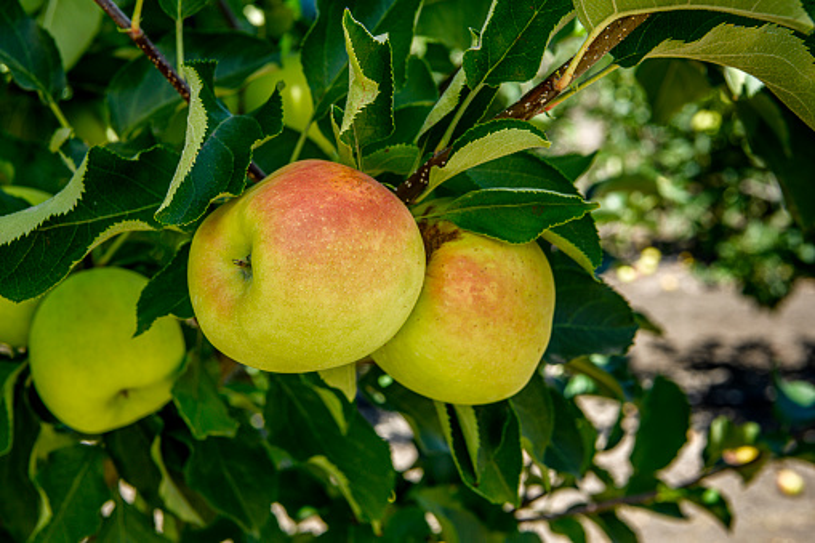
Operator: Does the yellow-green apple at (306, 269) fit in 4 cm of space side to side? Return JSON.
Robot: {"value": false}
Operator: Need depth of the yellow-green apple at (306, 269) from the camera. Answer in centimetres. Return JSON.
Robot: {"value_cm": 35.4}
